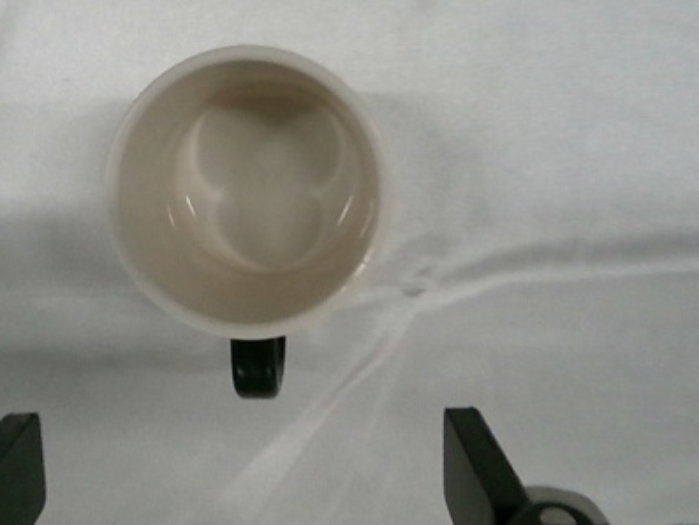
<question>To aim straight at the mug at (x=249, y=187), how far up or down in the end effector's frame should the gripper travel?</question>
<answer>0.037 meters up</answer>
